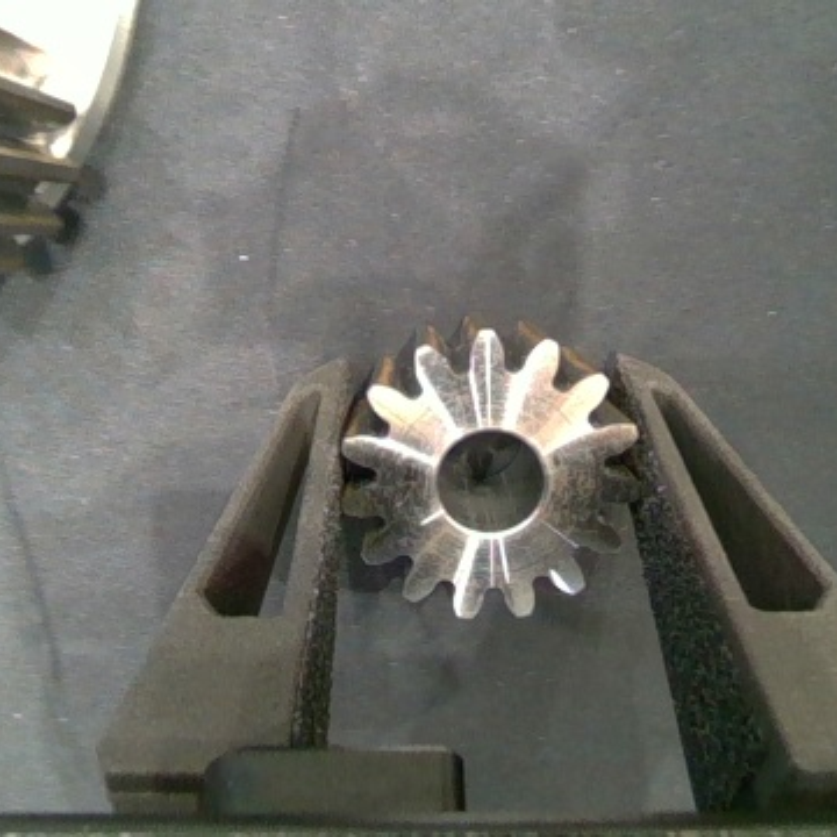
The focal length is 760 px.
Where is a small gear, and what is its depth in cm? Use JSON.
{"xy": [494, 484], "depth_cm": 10.8}
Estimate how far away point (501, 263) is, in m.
0.12
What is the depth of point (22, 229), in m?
0.10
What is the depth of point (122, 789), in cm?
6.3
